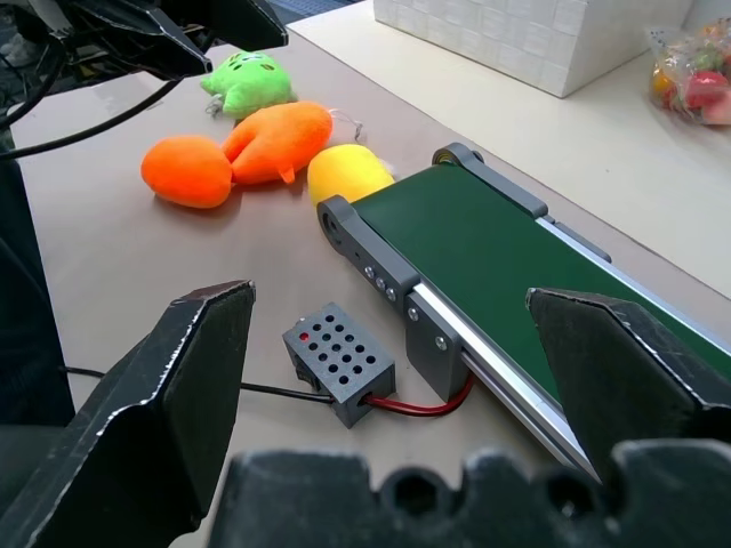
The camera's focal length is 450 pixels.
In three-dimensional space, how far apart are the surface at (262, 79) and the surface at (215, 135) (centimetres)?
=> approximately 8 cm
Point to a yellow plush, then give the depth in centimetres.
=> (347, 171), 35 cm
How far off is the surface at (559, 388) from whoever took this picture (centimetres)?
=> approximately 9 cm
